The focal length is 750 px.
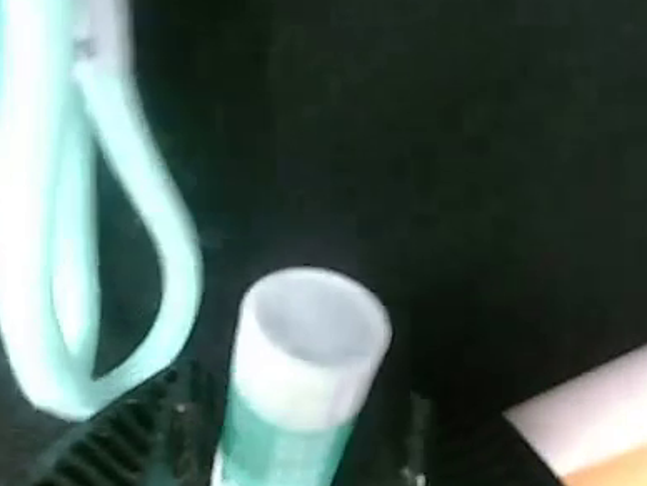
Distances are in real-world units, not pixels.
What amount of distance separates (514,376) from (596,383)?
0.039ft

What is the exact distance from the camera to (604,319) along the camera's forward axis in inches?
4.24

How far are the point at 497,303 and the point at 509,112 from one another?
0.031m

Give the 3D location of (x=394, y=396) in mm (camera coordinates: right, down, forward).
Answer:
(12, 26, 125)

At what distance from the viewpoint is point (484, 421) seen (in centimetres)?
11.4

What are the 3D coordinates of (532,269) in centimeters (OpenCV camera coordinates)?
(2.9, 0.4, 10.4)

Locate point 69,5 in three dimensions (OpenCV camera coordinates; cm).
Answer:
(-2.8, -2.6, 8.3)

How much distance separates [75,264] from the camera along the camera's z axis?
110 millimetres

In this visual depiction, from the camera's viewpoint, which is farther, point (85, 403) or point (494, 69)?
point (85, 403)

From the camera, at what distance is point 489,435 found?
0.362 ft

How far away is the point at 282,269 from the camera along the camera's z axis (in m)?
0.112

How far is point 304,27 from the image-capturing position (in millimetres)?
87

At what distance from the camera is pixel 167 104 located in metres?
0.097

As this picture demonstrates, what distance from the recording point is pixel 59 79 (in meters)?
0.087

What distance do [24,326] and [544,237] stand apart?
0.241 feet

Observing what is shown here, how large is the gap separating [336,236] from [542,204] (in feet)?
0.090

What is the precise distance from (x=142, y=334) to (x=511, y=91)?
7.3cm

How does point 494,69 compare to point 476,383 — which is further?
point 476,383

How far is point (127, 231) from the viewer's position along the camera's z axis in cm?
11.3

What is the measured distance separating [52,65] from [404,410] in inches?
2.99
